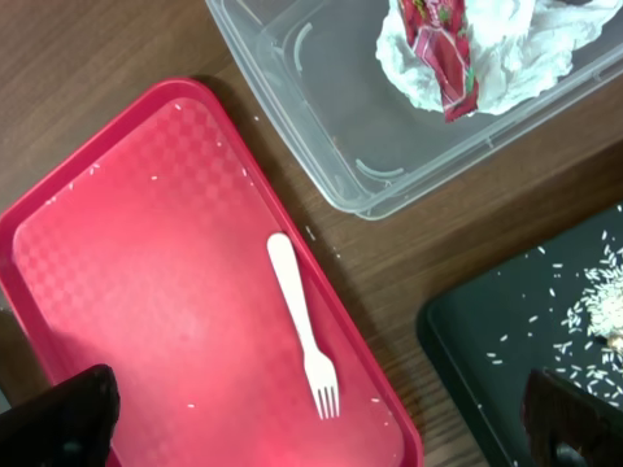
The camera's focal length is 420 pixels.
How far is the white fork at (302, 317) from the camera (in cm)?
36.1
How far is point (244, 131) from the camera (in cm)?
37.6
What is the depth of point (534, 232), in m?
0.322
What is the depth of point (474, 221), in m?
0.332
